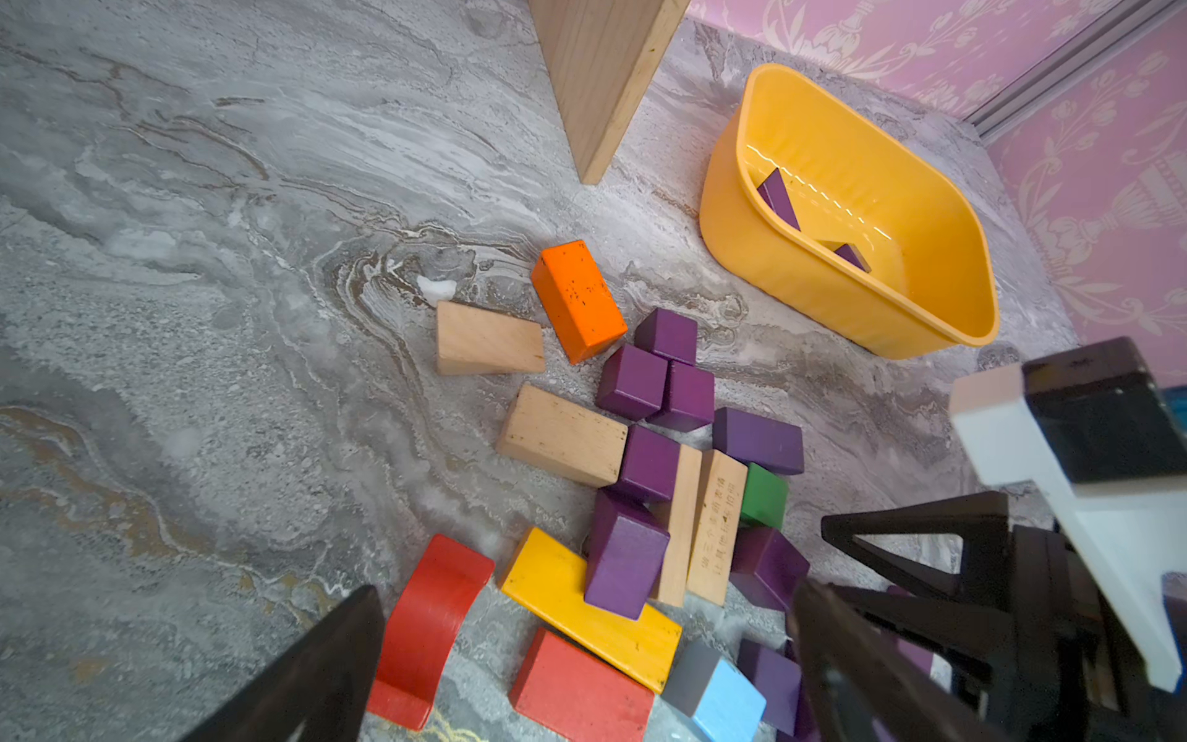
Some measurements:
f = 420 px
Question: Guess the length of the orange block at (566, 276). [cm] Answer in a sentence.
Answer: The true length of the orange block at (566, 276), not its pixel size, is 6.2 centimetres.

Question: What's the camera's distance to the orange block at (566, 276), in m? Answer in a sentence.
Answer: The orange block at (566, 276) is at a depth of 0.236 metres.

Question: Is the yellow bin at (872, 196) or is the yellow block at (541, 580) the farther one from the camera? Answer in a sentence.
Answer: As for the yellow bin at (872, 196) and the yellow block at (541, 580), the farther away is the yellow bin.

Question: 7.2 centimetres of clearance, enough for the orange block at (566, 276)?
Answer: yes

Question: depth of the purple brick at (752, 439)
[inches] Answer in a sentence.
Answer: In this image, the depth of the purple brick at (752, 439) is roughly 10.4 inches.

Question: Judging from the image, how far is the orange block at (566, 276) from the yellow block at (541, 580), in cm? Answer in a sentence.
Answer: The actual distance between the orange block at (566, 276) and the yellow block at (541, 580) is close to 14.7 centimetres.

